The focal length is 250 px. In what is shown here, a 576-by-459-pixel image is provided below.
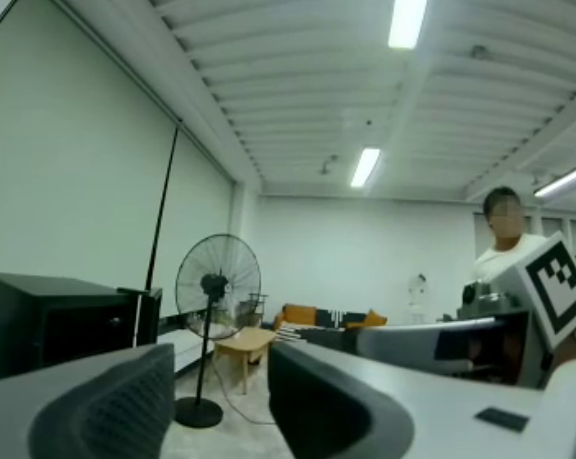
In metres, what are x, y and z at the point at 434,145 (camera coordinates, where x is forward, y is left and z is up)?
(3.030, -1.903, 1.042)

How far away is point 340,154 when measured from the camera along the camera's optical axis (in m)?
3.532

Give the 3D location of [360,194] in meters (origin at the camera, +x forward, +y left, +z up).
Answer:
(4.594, -1.324, 0.632)

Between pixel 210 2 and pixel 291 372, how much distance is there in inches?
82.22

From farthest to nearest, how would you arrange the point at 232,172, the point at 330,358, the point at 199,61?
the point at 232,172 > the point at 199,61 > the point at 330,358

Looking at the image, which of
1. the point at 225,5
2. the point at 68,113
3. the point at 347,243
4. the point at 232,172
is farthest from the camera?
the point at 347,243

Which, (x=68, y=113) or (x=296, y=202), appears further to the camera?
(x=296, y=202)

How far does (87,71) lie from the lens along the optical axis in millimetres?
1049

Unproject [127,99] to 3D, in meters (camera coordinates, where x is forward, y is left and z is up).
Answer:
(1.447, 1.149, 0.999)

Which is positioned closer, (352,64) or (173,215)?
(352,64)

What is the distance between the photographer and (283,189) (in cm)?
474.1

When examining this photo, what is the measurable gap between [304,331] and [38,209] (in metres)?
3.659

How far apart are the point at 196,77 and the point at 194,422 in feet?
9.313

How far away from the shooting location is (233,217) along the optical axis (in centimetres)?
378.1

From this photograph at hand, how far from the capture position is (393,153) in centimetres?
333.9

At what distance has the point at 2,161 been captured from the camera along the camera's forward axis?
0.631 meters

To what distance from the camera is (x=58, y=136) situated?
0.931 meters

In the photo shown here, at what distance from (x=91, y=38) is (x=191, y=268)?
5.734 feet

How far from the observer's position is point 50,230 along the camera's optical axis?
0.939 metres

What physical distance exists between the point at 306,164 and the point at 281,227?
1.298 m

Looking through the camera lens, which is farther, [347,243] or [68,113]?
[347,243]

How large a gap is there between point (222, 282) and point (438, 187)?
14.024 feet

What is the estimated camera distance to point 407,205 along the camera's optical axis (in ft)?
14.971
